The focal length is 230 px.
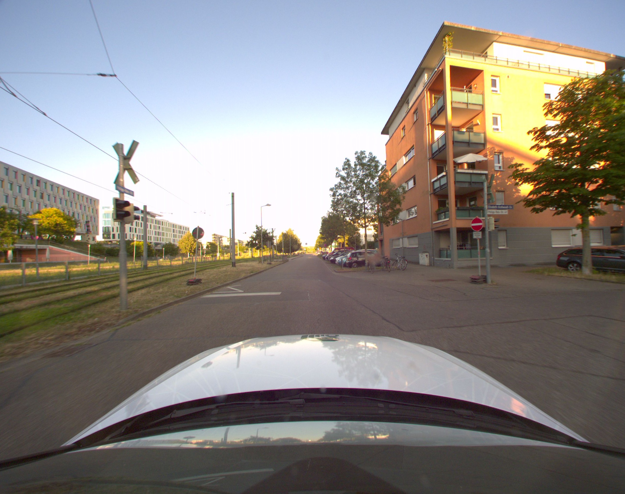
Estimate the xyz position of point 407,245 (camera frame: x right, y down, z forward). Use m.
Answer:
(9.26, -0.05, 23.83)

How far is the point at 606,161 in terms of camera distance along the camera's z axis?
10.3 m

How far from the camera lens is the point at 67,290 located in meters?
10.2

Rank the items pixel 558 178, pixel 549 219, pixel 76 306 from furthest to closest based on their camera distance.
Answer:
pixel 549 219, pixel 558 178, pixel 76 306

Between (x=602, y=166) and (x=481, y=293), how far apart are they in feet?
29.5

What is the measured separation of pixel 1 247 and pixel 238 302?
4335cm

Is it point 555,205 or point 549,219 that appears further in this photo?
point 549,219

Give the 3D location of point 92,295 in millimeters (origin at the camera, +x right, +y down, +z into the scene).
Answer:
(-8452, 1866, 8820)

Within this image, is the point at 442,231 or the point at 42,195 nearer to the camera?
the point at 442,231

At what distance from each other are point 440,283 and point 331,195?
11052 millimetres

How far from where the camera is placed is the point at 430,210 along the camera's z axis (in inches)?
751

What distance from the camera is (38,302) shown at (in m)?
7.74

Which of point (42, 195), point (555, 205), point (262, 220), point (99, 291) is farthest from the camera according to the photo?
point (42, 195)

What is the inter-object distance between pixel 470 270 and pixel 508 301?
8.95 m

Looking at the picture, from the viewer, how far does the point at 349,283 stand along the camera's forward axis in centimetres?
1163

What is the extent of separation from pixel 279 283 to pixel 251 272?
310 inches

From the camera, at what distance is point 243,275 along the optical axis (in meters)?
16.3

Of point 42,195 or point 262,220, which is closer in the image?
point 262,220

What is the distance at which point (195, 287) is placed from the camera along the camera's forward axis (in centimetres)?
1029

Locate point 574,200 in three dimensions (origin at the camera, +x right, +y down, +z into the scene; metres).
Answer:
(13.99, -2.43, 12.71)

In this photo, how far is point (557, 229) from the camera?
17.9 meters

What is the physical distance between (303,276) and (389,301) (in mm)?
8502

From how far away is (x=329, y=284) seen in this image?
11.0 m
